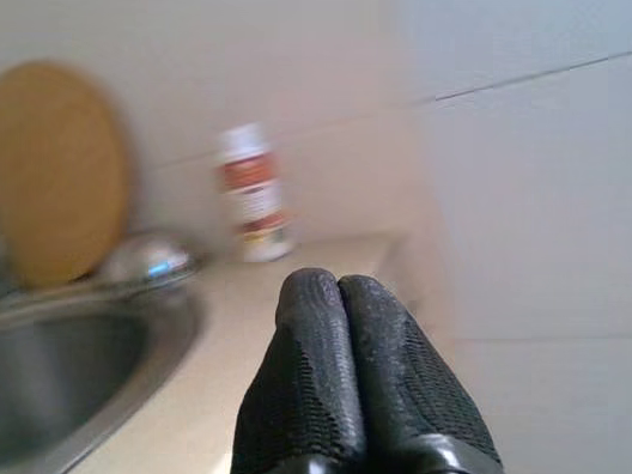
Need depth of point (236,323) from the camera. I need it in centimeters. About 37.1 cm
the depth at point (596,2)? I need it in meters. About 0.402 m
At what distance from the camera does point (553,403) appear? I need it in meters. About 0.500 m
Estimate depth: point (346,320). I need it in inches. About 3.0 in
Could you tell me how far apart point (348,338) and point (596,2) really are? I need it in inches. About 17.7 in
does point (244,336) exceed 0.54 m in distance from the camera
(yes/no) No
